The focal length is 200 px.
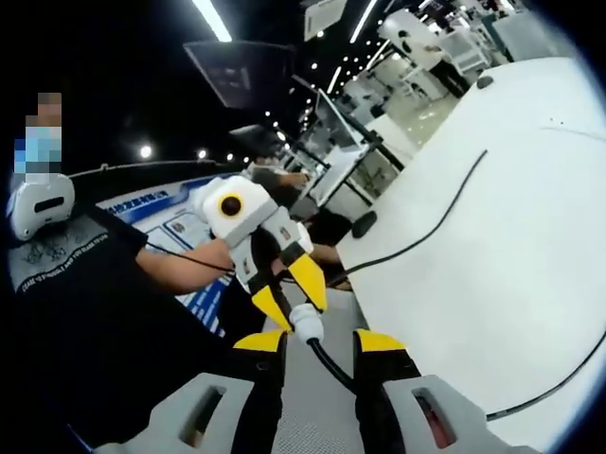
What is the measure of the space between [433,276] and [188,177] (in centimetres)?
352.7

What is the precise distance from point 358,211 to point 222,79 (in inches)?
65.38

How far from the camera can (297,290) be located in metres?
0.406

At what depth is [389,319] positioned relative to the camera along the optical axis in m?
0.300

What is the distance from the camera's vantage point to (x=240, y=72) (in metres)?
0.505

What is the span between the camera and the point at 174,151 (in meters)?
2.271

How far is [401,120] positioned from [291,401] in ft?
16.172

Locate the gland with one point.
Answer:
[305,323]

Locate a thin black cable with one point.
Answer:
[334,368]

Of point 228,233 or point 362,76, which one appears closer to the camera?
point 228,233

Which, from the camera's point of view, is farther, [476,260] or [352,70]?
[352,70]

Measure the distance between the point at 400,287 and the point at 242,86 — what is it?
2.788 feet

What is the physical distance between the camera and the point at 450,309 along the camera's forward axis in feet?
0.704

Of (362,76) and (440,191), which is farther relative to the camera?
(362,76)

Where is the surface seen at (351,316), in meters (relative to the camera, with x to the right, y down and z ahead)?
(0.080, 0.165, 0.378)

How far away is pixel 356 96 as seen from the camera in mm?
4276

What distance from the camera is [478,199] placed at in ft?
0.886

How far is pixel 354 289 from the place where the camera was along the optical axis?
443 millimetres

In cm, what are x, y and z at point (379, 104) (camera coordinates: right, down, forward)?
(177.8, -349.2, 428.0)
